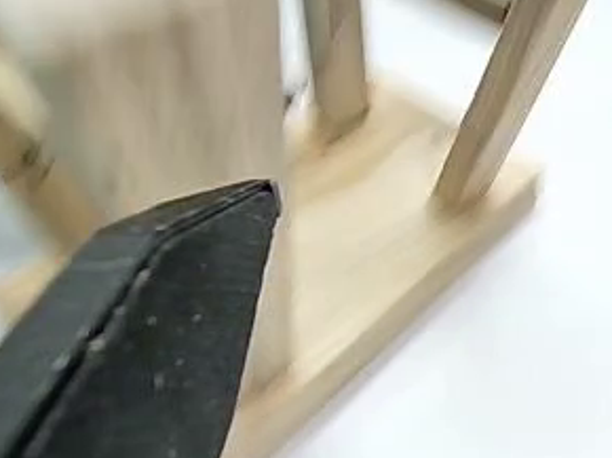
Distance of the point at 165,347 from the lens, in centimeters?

7.4 centimeters

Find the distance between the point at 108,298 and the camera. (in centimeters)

6.8 centimeters

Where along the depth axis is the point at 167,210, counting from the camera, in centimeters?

8.8 centimeters

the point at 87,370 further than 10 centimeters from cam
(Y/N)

N

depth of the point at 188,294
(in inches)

3.1 inches

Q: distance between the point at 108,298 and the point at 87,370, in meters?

0.008 meters

